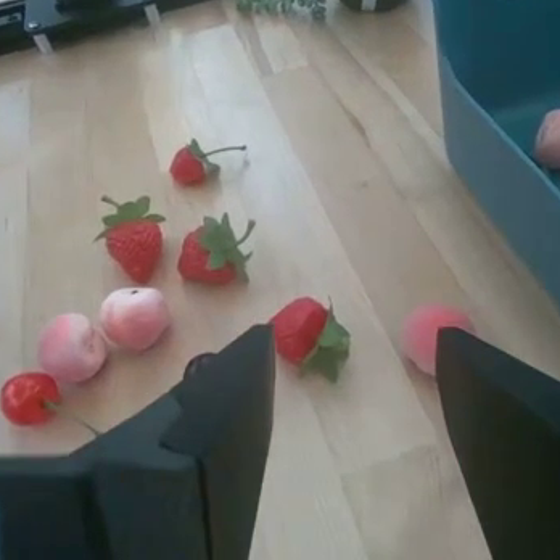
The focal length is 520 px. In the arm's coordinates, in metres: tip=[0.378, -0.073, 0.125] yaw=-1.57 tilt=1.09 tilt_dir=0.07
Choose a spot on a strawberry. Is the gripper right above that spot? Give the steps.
Strawberry: at (312, 330)
Going straight down, the gripper lands at: (381, 533)
Gap right in the image ~ -0.024 m
Gap up in the image ~ 0.082 m
Image right, in the arm's axes = (cos(yaw), sin(yaw)) = (cos(-1.57), sin(-1.57)) = (0.001, -1.000)
Image up, in the arm's axes = (-sin(yaw), cos(yaw)) = (1.000, 0.001)
Move = gap right * image right + gap up * image up = -0.024 * (0.001, -1.000) + 0.082 * (1.000, 0.001) = (0.082, 0.024) m
Target = tip + move = (0.378, -0.073) + (0.082, 0.024) = (0.460, -0.049) m
Distance to move = sqrt(0.082**2 + 0.024**2) = 0.085 m
Lined up (within 0.02 m)? 0.085 >= 0.02, so no
